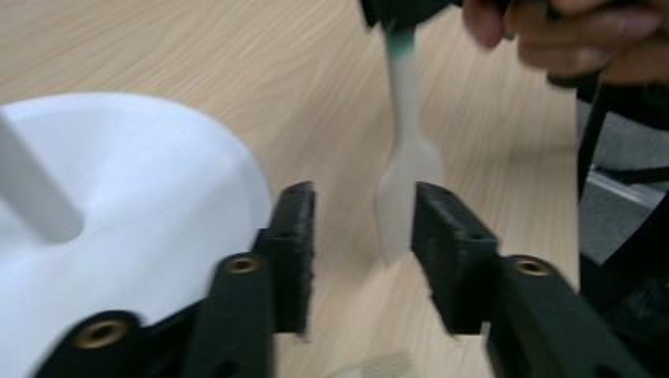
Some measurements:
**Question:** How far apart are the spot at column 549, row 296 and the spot at column 100, row 255 in real space, point to point, in mm?
**Answer:** 187 mm

**Question:** Can you measure the spot at column 493, row 22 to the spot at column 423, row 318, in mm?
**Answer:** 155 mm

**Question:** Work out how far the spot at column 100, row 255 is from the camera's viewpoint. (Unit: mm)
**Answer:** 167 mm

**Question:** From the camera, how far is the spot at column 477, row 347, in mm?
**Answer:** 177 mm

**Question:** Say the depth of the spot at column 655, row 172. (Unit: mm)
**Answer:** 1232 mm

